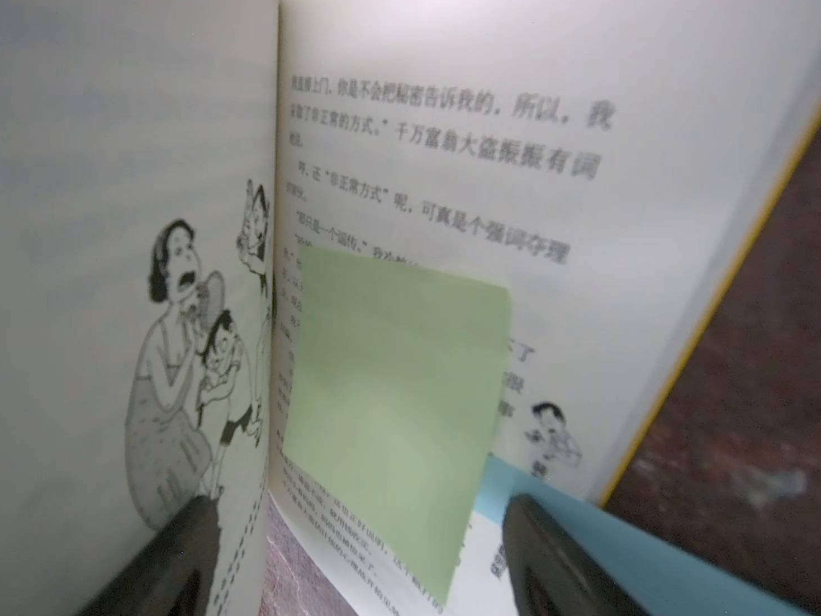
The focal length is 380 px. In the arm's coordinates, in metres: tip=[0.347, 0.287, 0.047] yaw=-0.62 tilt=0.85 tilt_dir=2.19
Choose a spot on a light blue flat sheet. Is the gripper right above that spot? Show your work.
Light blue flat sheet: at (646, 551)
Spot straight below the gripper: (421, 472)
Error right in the picture ~ 0.052 m
Error up in the picture ~ 0.005 m (as if seen from straight overhead; perspective puts the point's pixel below the landing spot)
Picture right, in the arm's axes = (cos(yaw), sin(yaw)) = (cos(-0.62), sin(-0.62)) = (0.814, -0.581)
Picture up, in the arm's axes = (-sin(yaw), cos(yaw)) = (0.581, 0.814)
Move = error right * picture right + error up * picture up = 0.052 * (0.814, -0.581) + 0.005 * (0.581, 0.814) = (0.045, -0.026) m
Target = tip + move = (0.347, 0.287) + (0.045, -0.026) = (0.392, 0.261) m
Length of the move = sqrt(0.045**2 + (-0.026)**2) = 0.052 m
Lined up (within 0.02 m)? 0.052 >= 0.02, so no
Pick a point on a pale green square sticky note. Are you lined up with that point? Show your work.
Pale green square sticky note: at (398, 399)
Spot straight below the gripper: (421, 472)
Error right in the picture ~ -0.008 m
Error up in the picture ~ 0.020 m
Picture right, in the arm's axes = (cos(yaw), sin(yaw)) = (cos(-0.62), sin(-0.62)) = (0.814, -0.581)
Picture up, in the arm's axes = (-sin(yaw), cos(yaw)) = (0.581, 0.814)
Move = error right * picture right + error up * picture up = -0.008 * (0.814, -0.581) + 0.020 * (0.581, 0.814) = (0.005, 0.021) m
Target = tip + move = (0.347, 0.287) + (0.005, 0.021) = (0.352, 0.308) m
Length of the move = sqrt(0.005**2 + 0.021**2) = 0.022 m
Lined up (within 0.02 m)? 0.022 >= 0.02, so no
